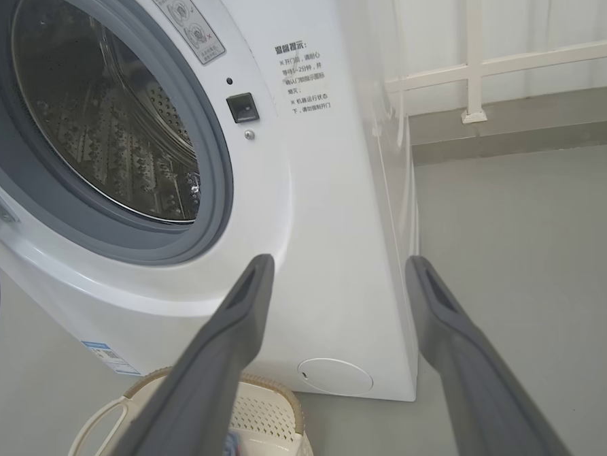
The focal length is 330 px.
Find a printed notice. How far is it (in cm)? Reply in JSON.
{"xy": [298, 56], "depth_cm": 22.0}
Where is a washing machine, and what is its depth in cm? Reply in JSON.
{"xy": [56, 63], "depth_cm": 51.0}
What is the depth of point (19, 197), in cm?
40.8
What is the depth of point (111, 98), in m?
0.639
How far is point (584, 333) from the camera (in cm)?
50.8
